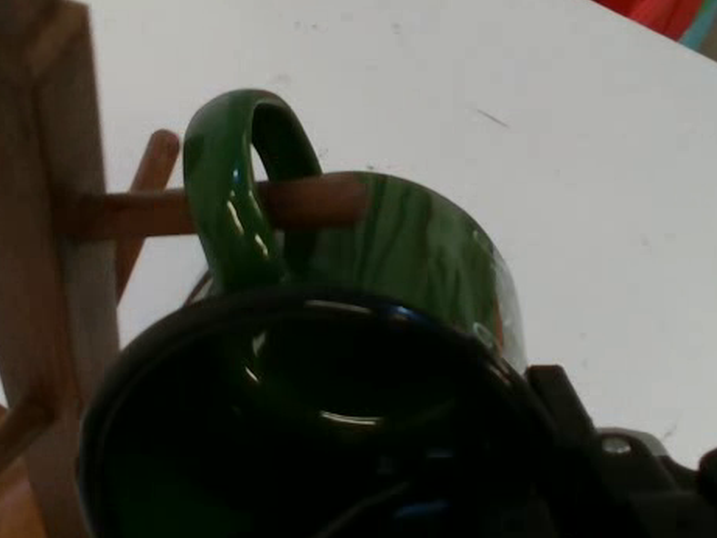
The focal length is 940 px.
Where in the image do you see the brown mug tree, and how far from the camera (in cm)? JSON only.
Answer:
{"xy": [10, 212], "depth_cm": 18.0}

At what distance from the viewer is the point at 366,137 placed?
59.7 cm

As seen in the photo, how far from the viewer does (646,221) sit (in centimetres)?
58.1

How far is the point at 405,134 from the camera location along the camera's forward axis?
1.975 ft

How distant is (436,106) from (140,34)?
203 mm

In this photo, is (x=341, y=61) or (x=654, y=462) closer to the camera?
(x=654, y=462)

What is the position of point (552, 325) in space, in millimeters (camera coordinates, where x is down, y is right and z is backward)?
(32, 108, -524)

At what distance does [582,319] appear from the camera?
0.530m

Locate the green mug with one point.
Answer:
[408, 260]

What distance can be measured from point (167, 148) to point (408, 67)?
40.9 centimetres

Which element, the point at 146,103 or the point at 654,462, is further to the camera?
the point at 146,103

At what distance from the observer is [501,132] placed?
613 millimetres

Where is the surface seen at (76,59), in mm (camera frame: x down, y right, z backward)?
(-37, -49, -165)

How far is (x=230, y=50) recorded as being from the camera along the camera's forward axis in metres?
0.631

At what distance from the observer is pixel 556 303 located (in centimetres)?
53.4

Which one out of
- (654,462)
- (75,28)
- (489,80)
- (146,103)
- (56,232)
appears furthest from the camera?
(489,80)

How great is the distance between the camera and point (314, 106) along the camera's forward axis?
0.608 m

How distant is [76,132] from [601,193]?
46.5cm

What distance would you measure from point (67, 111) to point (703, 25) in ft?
3.581
